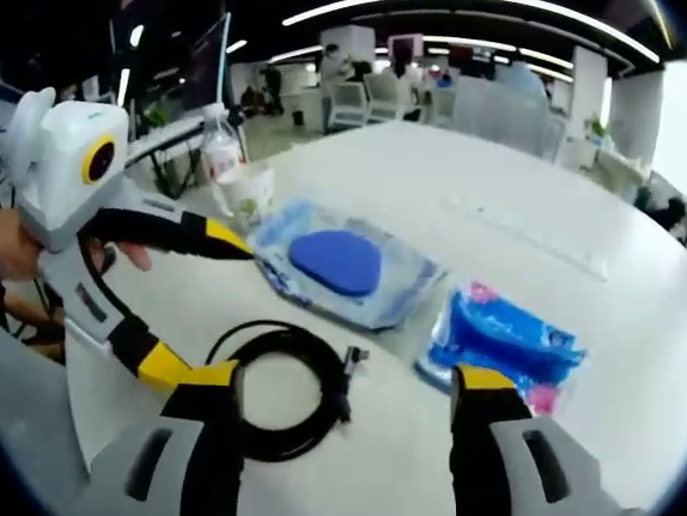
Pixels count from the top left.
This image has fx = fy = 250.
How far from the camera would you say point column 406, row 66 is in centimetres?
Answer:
around 192.3 cm
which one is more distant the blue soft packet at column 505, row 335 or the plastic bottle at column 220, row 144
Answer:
the plastic bottle
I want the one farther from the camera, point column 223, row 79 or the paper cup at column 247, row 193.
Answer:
point column 223, row 79
